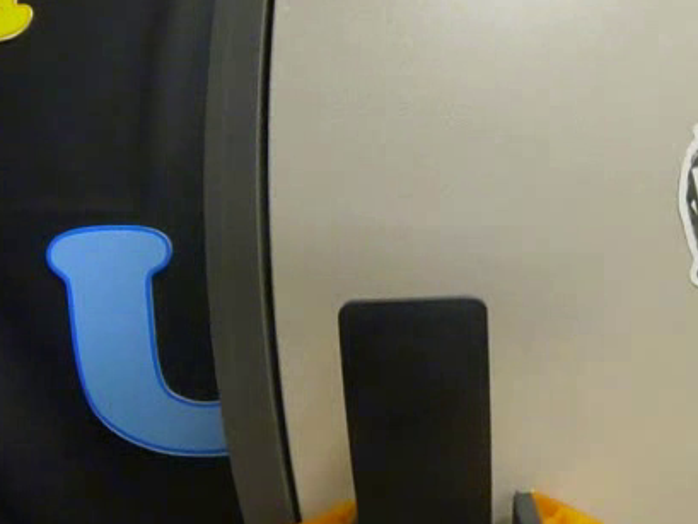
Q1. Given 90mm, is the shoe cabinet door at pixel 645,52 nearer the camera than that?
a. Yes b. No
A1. b

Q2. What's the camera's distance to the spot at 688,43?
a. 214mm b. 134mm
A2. b

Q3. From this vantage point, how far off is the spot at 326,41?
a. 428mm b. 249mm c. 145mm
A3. c

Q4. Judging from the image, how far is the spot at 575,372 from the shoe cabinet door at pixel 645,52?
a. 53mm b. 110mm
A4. b

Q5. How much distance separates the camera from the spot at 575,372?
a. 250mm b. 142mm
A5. b

